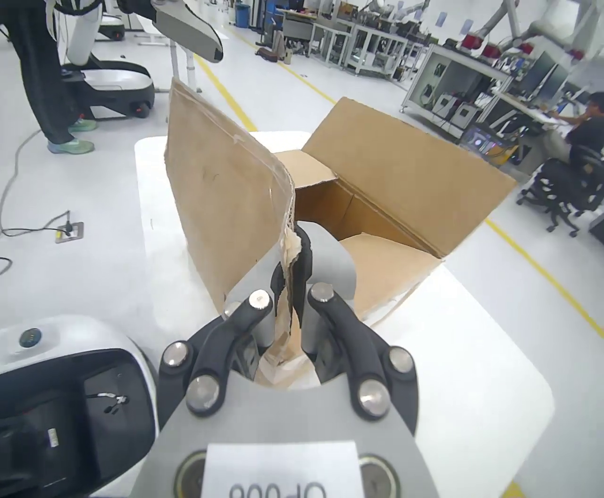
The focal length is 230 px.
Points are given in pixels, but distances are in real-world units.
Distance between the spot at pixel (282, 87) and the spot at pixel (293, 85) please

0.7 ft.

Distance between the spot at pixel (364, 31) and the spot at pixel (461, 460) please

17.2 ft.

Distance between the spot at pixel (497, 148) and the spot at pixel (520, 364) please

8.5 ft.

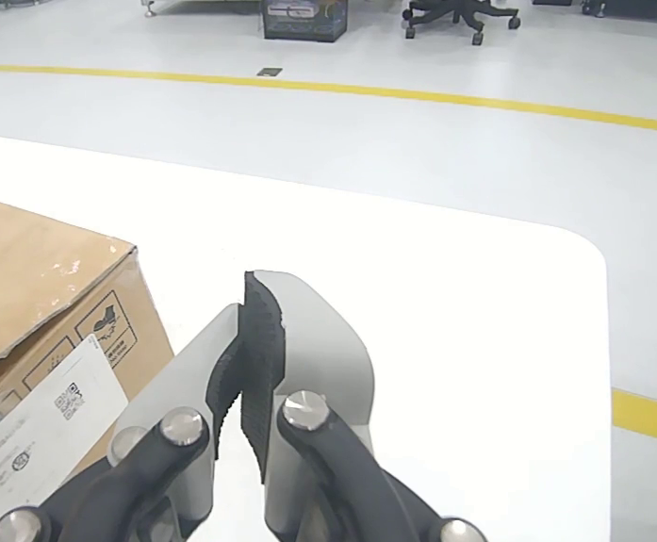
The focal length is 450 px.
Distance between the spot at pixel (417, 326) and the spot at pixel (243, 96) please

6.8 ft.

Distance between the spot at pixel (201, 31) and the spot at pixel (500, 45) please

5.9 ft.

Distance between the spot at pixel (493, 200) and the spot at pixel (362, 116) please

2.4 ft.

